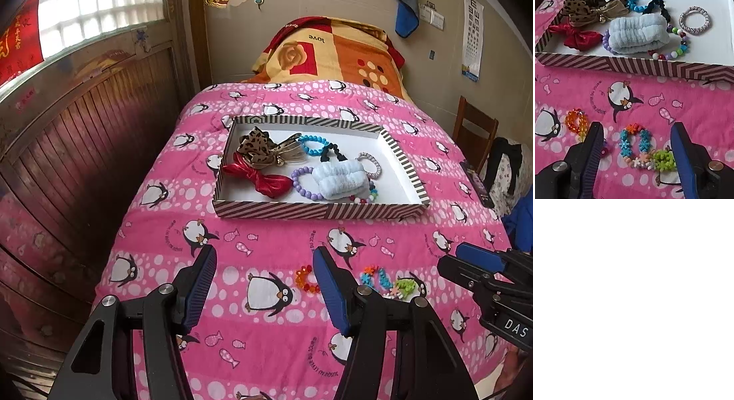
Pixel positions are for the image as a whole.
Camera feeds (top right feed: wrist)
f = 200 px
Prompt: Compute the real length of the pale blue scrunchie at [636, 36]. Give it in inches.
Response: ~3.2in

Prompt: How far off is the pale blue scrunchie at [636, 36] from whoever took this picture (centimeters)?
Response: ~27.1cm

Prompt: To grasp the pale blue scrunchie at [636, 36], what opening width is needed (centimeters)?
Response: ~5.3cm

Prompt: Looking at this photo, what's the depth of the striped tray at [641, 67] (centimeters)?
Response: ~26.2cm

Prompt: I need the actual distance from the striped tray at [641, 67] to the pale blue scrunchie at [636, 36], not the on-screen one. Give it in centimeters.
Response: ~4.4cm

